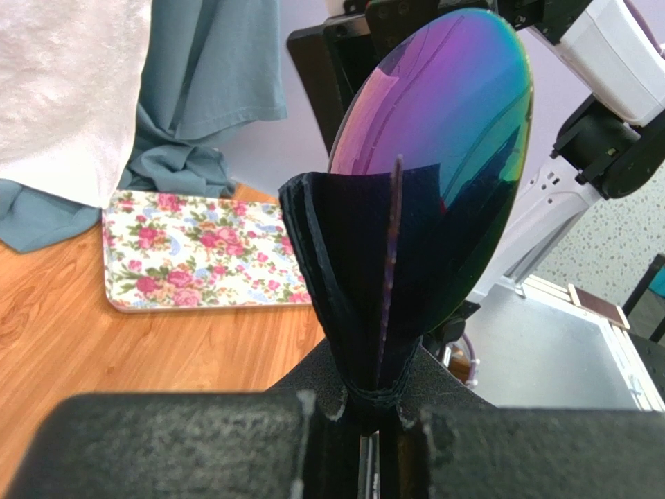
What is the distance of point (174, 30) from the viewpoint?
0.58m

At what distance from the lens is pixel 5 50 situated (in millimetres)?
492

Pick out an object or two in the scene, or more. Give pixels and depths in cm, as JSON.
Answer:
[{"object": "napkin", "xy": [342, 260], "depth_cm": 8.0}]

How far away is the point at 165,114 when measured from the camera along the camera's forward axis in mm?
644

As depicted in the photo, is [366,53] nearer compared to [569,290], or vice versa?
[366,53]

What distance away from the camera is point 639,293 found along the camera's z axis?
137.1cm

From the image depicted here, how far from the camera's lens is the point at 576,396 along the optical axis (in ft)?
2.35

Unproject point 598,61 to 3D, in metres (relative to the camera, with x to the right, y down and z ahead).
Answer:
(0.212, -0.150, 0.338)

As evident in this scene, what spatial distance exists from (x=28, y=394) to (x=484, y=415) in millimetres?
510

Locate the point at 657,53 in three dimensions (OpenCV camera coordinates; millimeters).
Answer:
(274, -166, 353)

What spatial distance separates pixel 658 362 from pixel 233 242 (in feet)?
4.18

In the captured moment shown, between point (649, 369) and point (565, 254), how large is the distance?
1.39 m

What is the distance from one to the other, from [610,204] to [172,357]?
2470 mm

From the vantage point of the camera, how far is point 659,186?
86.57 inches

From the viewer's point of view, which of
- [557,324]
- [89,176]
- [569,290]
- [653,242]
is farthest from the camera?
[653,242]

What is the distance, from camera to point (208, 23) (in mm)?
594

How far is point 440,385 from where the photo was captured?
0.08 meters

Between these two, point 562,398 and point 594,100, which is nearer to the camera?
point 594,100
